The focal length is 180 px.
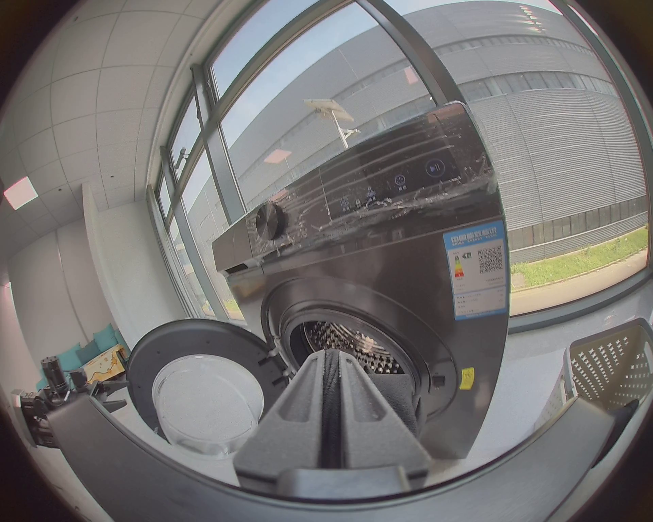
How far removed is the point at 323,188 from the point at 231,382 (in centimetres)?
47.4

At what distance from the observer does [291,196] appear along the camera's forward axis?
24.7cm

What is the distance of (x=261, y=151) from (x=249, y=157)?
151 millimetres

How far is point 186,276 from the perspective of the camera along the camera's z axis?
284.6 centimetres

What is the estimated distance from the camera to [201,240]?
6.662 feet

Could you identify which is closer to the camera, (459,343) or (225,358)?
(459,343)

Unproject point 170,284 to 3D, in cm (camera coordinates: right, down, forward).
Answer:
(-307.9, 47.6, 272.2)

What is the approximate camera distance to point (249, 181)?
48.07 inches

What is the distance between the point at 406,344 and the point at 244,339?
1.189ft

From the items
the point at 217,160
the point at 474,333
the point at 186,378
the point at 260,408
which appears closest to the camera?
the point at 474,333

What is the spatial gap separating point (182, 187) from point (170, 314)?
241.7 centimetres

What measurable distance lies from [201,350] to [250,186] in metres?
1.24

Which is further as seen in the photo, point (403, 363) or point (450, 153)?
point (403, 363)

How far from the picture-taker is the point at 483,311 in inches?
6.41

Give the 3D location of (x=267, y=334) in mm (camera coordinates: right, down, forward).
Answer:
(-164, 201, 445)

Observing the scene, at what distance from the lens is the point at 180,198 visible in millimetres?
2058

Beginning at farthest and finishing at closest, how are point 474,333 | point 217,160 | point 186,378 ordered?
point 217,160, point 186,378, point 474,333

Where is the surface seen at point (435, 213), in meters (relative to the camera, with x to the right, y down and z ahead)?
(0.109, -0.048, 0.160)

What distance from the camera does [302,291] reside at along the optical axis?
31.2cm

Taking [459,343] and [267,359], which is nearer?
[459,343]

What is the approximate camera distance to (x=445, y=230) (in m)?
0.16

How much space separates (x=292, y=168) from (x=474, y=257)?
1062 mm

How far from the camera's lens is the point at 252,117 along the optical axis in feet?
3.29
